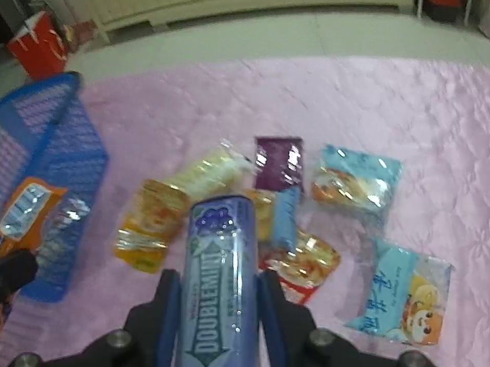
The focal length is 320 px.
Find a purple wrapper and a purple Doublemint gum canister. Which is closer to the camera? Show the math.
Purple wrapper: at (279, 162), depth ≈ 32.9 cm
Purple Doublemint gum canister: at (219, 290), depth ≈ 10.9 cm
Compare the depths: 10.9 < 32.9
Answer: purple Doublemint gum canister
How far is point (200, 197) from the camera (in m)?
0.321
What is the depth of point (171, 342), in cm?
8.9
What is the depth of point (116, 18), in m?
1.470
